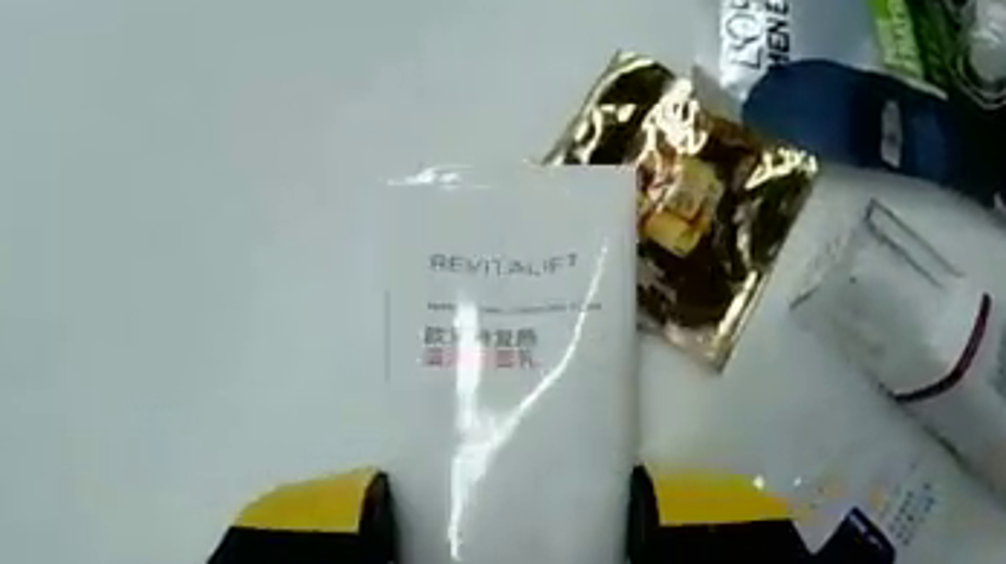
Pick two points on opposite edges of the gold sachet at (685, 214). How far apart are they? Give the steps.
Real span ≈ 6.4 cm
Edge pixels: (560, 134), (770, 268)
Span in the image = sqrt((770 - 560)^2 + (268 - 134)^2) = 249 px
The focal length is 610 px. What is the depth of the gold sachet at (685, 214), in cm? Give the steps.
Distance = focal length * real span / span in the image = 610 * 6.4 / 249 = 15.7 cm
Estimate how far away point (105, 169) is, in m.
0.157
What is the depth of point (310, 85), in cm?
16.7
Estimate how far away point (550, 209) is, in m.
0.140
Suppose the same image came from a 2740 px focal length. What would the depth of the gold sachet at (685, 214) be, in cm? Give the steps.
Distance = focal length * real span / span in the image = 2740 * 6.4 / 249 = 70.4 cm
